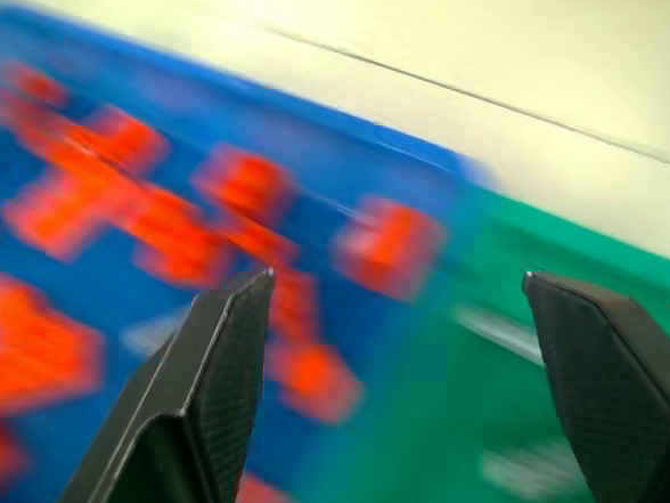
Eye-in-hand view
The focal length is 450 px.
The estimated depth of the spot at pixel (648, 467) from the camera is 62 mm.
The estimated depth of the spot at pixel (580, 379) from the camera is 78 mm.
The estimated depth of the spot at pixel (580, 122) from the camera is 256 mm.
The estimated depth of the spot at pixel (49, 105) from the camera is 293 mm.
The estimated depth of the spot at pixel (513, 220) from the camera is 210 mm.
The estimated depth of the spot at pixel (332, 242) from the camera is 216 mm.
